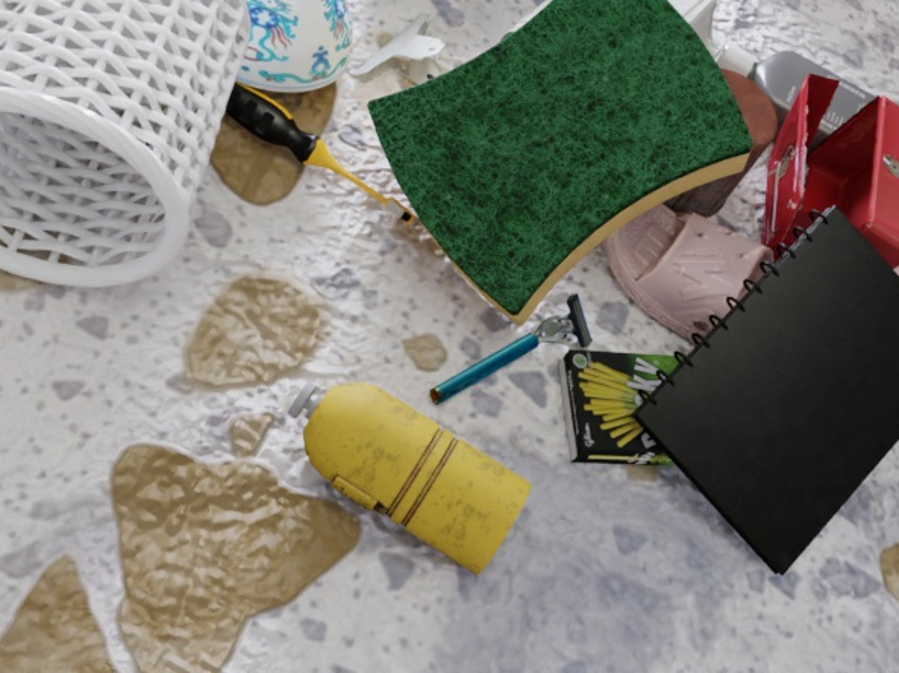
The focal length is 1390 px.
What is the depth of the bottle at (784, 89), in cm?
129.9
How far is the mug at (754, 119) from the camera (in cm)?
119.5
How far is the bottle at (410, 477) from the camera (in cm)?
92.9
